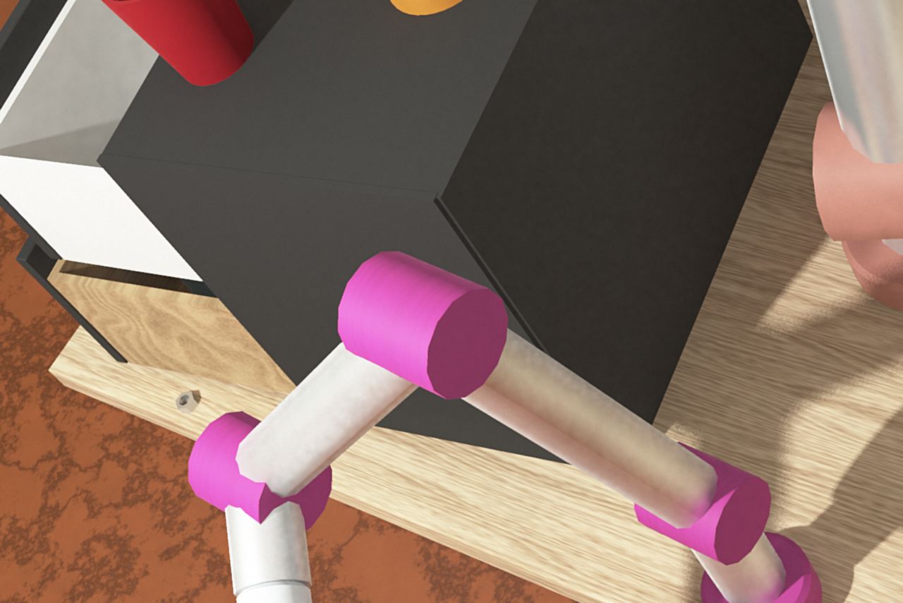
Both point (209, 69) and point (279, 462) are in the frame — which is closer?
point (279, 462)

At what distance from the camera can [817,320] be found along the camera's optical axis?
1.500 metres

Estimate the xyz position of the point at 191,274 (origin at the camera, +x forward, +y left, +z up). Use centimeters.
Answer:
(153.4, 19.6, 2.0)

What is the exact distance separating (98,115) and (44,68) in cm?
7.1

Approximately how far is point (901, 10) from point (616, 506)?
1.355 feet

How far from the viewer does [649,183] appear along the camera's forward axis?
1459mm

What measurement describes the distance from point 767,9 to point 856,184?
23.8 centimetres

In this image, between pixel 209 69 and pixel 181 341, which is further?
pixel 181 341

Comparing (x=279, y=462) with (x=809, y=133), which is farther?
(x=809, y=133)

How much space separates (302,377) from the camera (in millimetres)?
1592

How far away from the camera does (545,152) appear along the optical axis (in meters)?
1.336

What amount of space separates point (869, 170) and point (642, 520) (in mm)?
299

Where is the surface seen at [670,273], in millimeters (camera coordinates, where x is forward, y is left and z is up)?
(1503, -162, 21)

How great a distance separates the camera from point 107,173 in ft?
4.616

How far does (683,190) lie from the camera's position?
4.936 feet

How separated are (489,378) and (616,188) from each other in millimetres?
402

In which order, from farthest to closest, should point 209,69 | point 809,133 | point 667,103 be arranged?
point 809,133
point 667,103
point 209,69

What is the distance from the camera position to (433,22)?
1.334 meters

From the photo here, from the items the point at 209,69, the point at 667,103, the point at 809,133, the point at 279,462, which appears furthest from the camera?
the point at 809,133

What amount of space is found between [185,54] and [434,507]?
40.8 cm

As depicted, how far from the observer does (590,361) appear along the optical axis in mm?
1421

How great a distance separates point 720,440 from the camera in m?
1.476

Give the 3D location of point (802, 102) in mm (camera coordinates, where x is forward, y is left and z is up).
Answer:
(1624, -280, 159)
